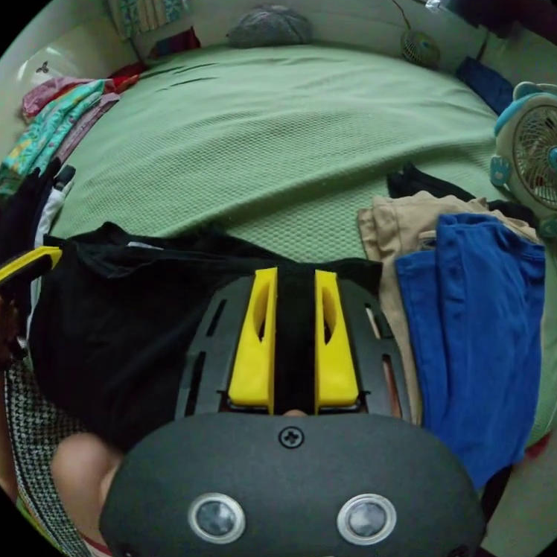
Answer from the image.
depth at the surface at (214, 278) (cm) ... 22.3
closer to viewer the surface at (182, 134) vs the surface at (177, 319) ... surface at (177, 319)
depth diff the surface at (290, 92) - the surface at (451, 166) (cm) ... 12.0
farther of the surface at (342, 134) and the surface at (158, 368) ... surface at (342, 134)
